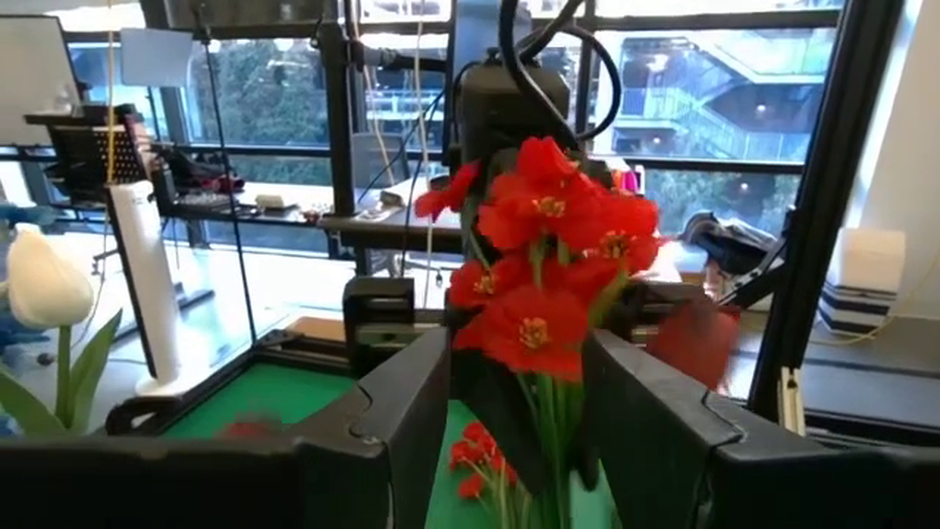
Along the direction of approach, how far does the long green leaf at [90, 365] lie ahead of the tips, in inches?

4.6 in.

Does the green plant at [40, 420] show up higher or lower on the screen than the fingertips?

Lower.

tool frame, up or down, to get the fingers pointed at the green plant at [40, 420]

Down.

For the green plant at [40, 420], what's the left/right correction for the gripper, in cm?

Left: 21.4 cm.

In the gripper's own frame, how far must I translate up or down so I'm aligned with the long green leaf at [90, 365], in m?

Down: 0.075 m.

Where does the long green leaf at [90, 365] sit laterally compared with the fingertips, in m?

Left: 0.210 m.

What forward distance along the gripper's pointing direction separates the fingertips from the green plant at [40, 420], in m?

0.086 m.

